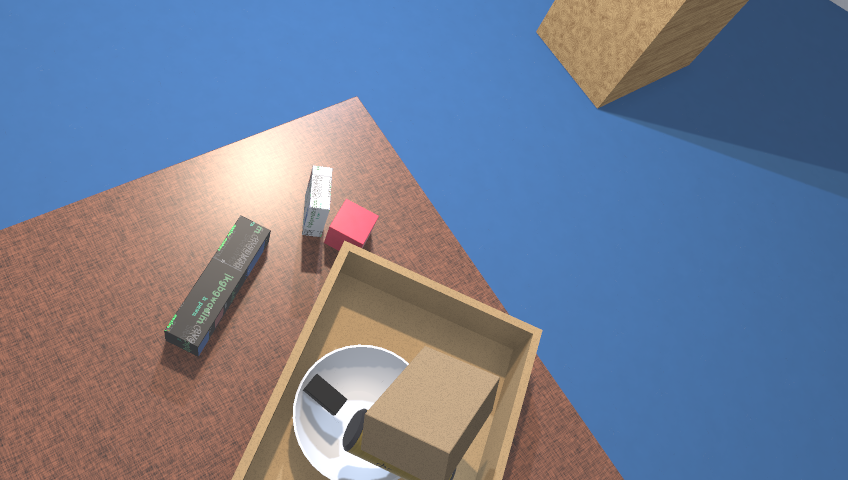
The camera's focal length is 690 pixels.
Tell me how far into the scene the box at (429,415) sits, measured from the camera. Report lengths in millimeters. Just the number. Answer: 779
Tell me how far into the scene the surface at (820,138) sits, measured from the camera. Report lengths in millimeters. Just the number. Answer: 2882
Tell me how far into the scene the block at (325,394) sits, measured from the camera. Report lengths in millimeters. Just the number. Answer: 866
Tell me how far into the scene the cube at (350,226) sits, measured from the camera. Report lengths in millimeters. Just the number. Answer: 976
Tell me how far into the scene the surface at (350,234) sits, measured from the camera. Report lengths in millimeters. Just the number. Answer: 971
Tell me how far into the scene the surface at (408,343) sits, measured from the camera. Report lengths in millimeters. Just the number. Answer: 978
